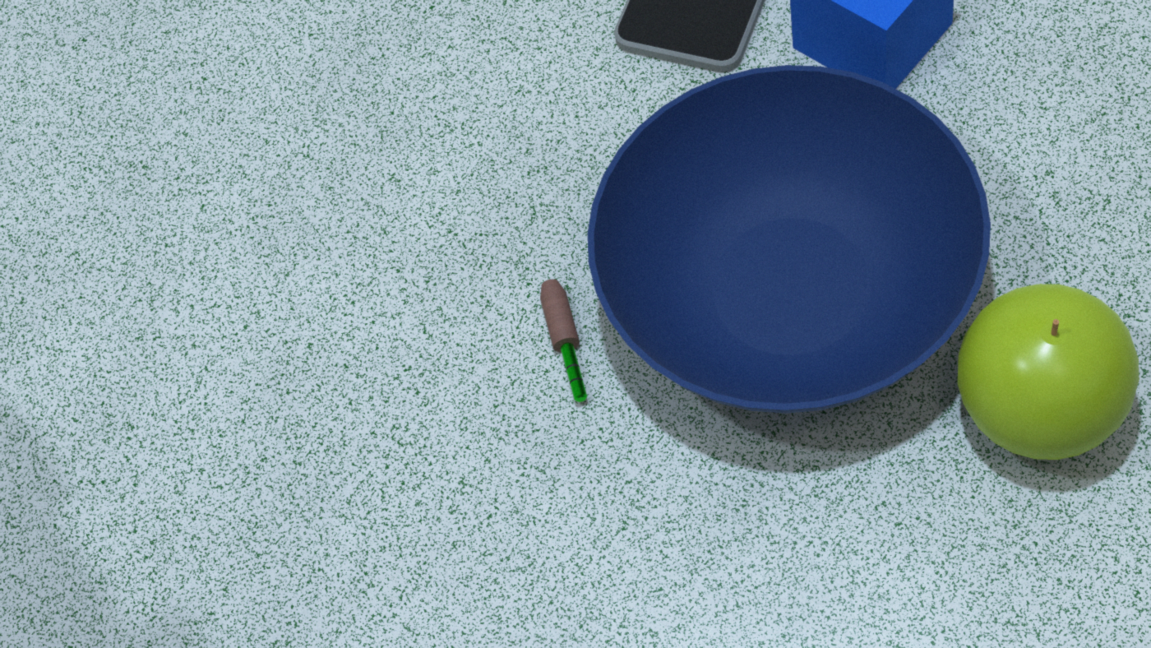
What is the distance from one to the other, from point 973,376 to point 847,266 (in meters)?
0.109

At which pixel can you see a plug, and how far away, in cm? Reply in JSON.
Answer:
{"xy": [562, 332], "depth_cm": 87.8}

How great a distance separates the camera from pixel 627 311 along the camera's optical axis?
0.853 metres

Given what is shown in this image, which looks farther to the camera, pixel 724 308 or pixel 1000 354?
pixel 724 308

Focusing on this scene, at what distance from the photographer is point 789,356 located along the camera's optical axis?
0.866 meters

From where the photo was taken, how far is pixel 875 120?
0.880 m

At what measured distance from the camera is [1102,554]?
804 mm

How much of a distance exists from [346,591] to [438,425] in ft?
0.294

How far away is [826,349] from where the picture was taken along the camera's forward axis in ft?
2.836

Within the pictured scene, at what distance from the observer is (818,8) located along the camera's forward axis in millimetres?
906

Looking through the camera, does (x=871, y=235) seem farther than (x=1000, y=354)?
Yes

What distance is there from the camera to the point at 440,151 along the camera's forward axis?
0.953 m

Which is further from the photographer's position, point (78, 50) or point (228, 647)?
point (78, 50)

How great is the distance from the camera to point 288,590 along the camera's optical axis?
2.787 feet

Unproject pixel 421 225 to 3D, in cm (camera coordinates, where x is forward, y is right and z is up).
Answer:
(93.3, -7.7, 4.9)

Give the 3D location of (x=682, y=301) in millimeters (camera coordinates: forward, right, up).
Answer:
(883, 51, 11)

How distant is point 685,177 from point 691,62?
0.084m

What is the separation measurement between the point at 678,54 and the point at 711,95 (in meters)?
0.075
